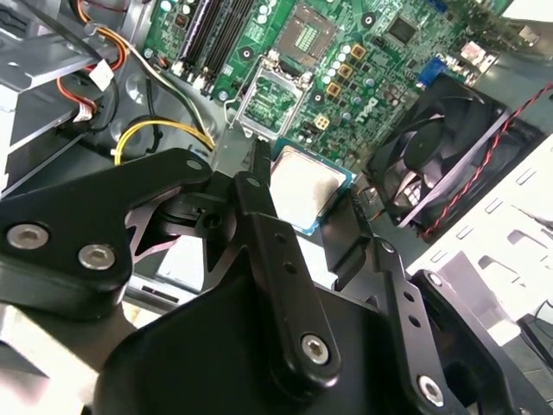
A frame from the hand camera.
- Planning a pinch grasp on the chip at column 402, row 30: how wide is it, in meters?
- About 0.021 meters, judging by the image.
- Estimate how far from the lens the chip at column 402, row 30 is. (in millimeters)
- Depth: 285 millimeters.
